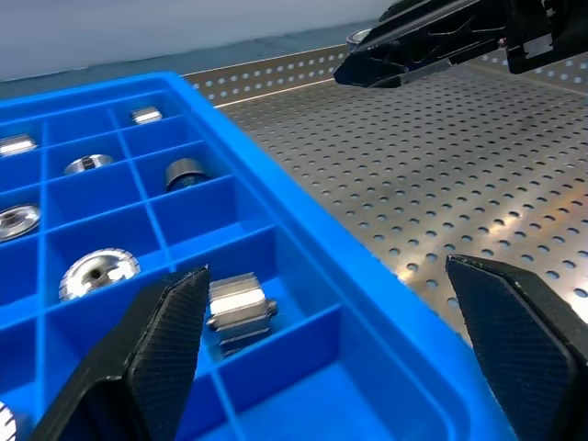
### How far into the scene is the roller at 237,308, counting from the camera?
The camera is 15.6 cm from the roller at 237,308.

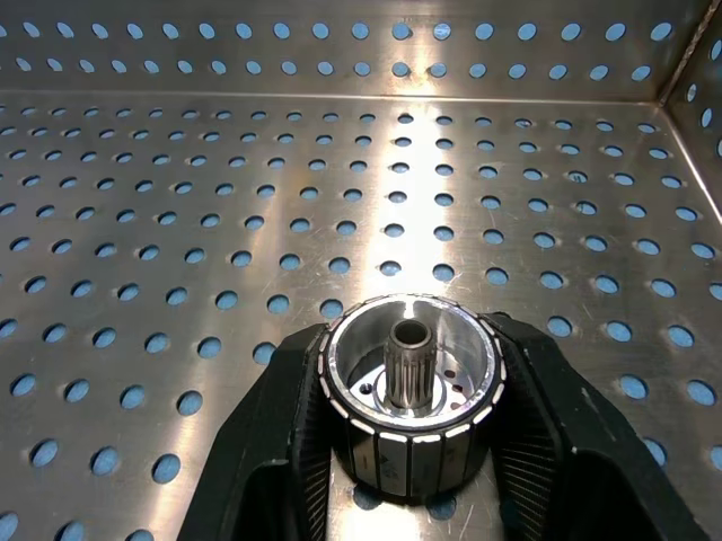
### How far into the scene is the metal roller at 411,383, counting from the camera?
The camera is 8.3 cm from the metal roller at 411,383.

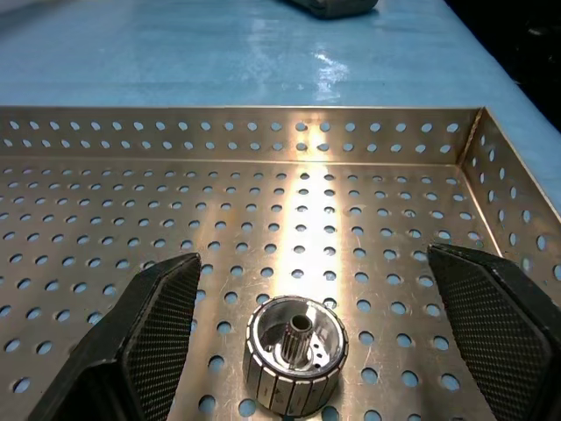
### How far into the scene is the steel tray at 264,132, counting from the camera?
The camera is 22.5 cm from the steel tray at 264,132.

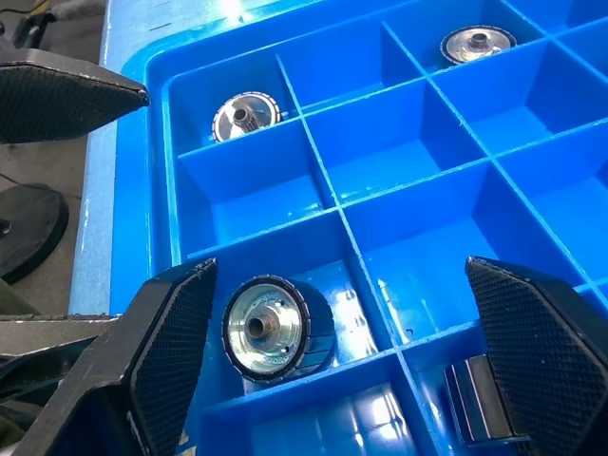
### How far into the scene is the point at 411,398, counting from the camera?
The camera is 9.9 cm from the point at 411,398.

